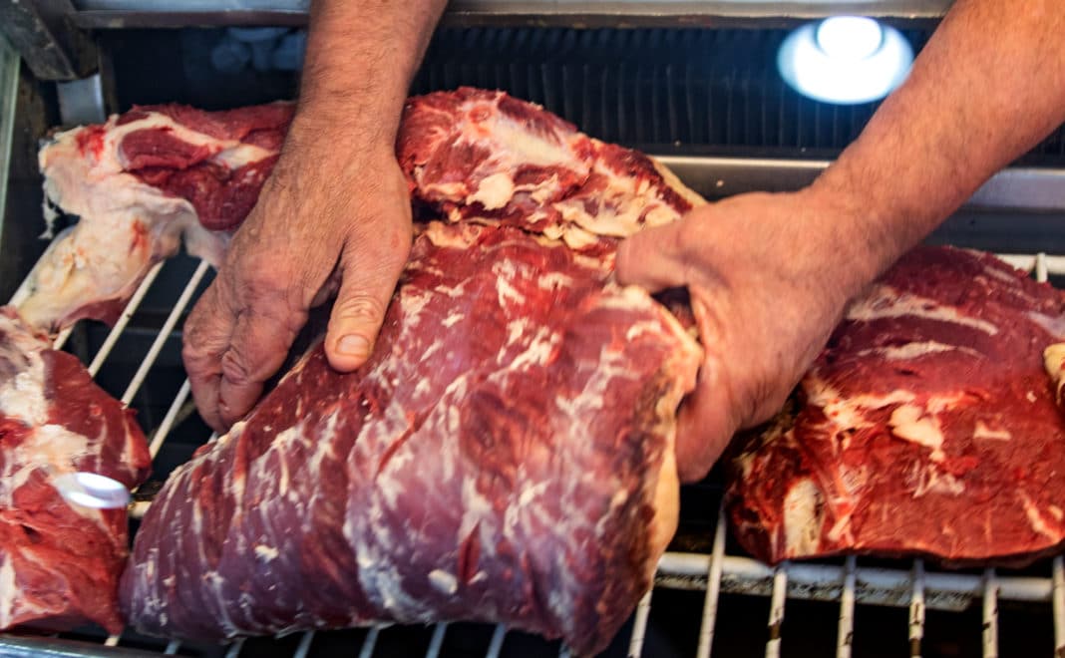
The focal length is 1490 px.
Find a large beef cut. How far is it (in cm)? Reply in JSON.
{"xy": [454, 422], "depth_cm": 79.7}
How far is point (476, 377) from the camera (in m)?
0.807
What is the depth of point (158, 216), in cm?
100.7
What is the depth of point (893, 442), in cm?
83.3
